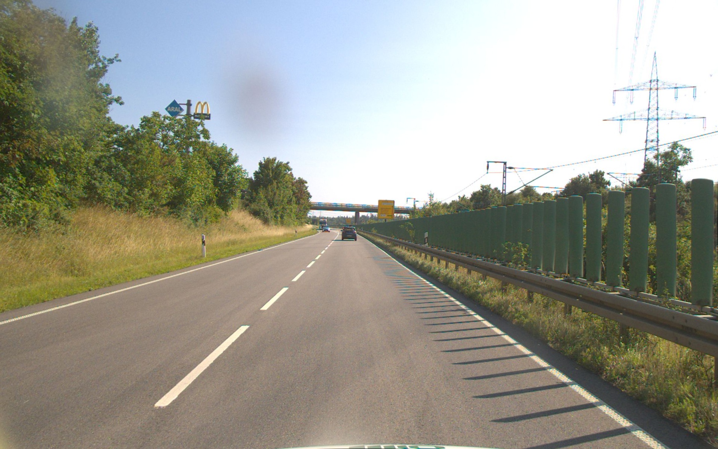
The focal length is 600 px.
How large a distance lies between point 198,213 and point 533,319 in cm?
3524

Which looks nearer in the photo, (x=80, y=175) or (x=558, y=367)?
(x=558, y=367)

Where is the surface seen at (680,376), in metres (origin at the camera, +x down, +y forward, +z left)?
(1.47, 6.01, -3.13)

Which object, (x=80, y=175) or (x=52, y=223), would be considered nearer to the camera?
(x=52, y=223)

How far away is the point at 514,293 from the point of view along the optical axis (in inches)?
518

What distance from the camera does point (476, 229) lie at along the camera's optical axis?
16.6m

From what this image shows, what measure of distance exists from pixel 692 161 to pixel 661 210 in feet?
216

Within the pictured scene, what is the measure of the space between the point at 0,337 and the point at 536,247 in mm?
8842

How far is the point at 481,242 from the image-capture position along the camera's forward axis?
15.9m

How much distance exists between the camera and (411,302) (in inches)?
499

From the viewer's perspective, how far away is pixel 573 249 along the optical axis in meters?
9.26

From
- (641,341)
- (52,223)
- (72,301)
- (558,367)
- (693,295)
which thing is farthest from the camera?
(52,223)

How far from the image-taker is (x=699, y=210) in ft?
19.2

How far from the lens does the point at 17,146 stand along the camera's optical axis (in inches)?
711

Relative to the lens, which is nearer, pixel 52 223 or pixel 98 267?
pixel 98 267

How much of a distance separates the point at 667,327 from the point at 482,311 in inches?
202

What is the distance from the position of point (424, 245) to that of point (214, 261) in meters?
9.32

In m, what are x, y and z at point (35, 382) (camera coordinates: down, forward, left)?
(1.53, 5.98, 3.26)

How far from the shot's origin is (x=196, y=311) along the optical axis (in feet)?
36.6

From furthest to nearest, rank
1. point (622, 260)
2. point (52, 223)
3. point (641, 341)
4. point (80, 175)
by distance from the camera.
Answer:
point (80, 175) > point (52, 223) > point (622, 260) > point (641, 341)

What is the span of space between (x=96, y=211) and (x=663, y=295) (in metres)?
26.1

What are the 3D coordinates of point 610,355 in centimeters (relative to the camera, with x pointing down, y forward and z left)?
(148, 696, -283)

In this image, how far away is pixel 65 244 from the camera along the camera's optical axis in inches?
787
